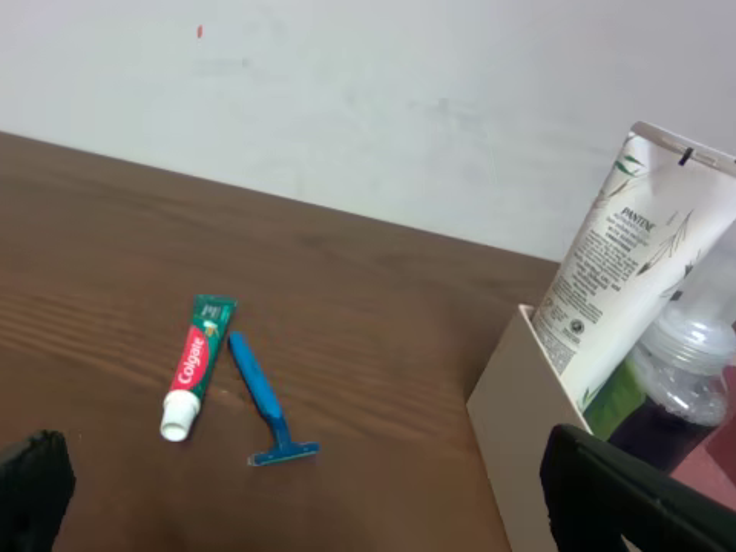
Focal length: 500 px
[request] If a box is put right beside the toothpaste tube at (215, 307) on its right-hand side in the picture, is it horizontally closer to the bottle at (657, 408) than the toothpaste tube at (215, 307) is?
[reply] yes
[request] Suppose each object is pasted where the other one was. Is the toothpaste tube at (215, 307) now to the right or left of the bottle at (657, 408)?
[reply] right
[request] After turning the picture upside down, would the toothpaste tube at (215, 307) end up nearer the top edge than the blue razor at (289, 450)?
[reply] no
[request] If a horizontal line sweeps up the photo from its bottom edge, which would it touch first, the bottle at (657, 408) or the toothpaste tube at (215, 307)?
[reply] the bottle
